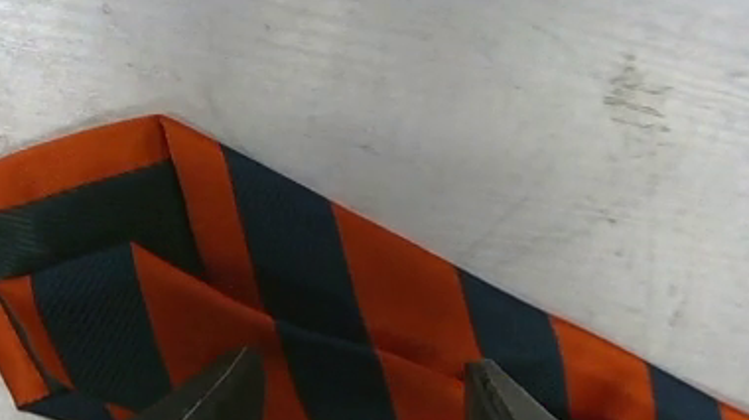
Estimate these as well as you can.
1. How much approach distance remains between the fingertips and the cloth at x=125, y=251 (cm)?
1.9 centimeters
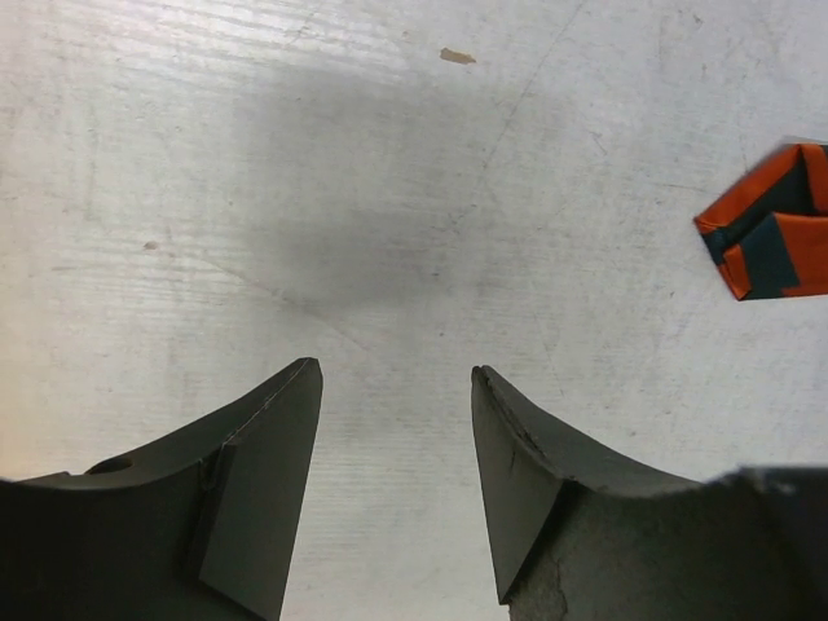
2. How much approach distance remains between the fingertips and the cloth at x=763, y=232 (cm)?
8.1 centimeters
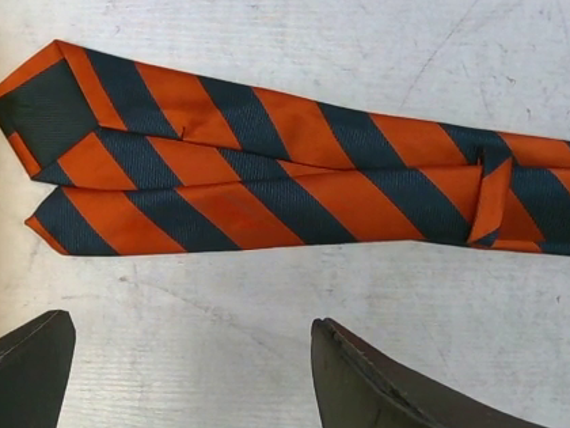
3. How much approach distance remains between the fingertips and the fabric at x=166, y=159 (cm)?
12.6 centimeters
